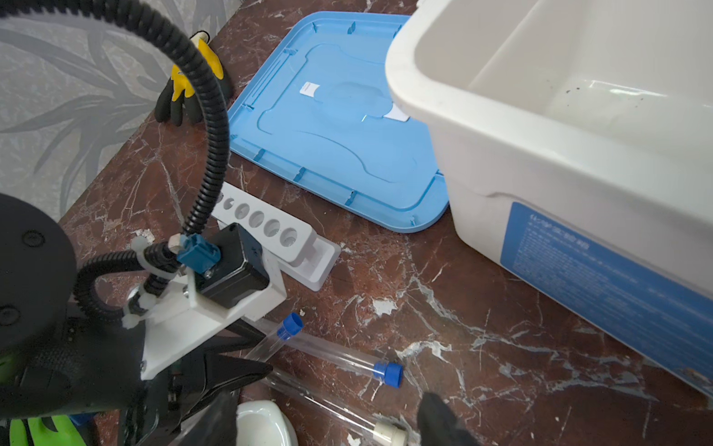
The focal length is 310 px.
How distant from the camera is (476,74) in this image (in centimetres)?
19.3

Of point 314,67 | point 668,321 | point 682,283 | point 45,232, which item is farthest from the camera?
point 314,67

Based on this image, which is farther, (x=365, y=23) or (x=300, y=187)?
(x=365, y=23)

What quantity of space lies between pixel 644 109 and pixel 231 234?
336 mm

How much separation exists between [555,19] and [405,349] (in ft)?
0.815

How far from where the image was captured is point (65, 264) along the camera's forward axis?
10.6cm

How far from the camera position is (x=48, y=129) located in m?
0.486

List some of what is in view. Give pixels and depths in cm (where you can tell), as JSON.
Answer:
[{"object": "white plastic bin", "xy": [513, 168]}, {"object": "lid", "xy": [324, 135], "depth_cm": 37.3}]

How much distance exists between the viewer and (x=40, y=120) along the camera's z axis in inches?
18.74

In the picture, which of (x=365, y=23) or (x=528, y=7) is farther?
(x=365, y=23)

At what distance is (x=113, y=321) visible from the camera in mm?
159

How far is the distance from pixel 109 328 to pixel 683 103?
434mm

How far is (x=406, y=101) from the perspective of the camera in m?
0.132

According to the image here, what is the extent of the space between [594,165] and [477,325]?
0.577 ft

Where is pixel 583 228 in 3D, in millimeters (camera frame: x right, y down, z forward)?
(93, 3, 138)

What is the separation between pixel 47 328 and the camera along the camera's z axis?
97 millimetres

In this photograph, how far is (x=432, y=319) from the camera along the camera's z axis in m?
0.257

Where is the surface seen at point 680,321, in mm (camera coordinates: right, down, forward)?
(138, 40, 148)
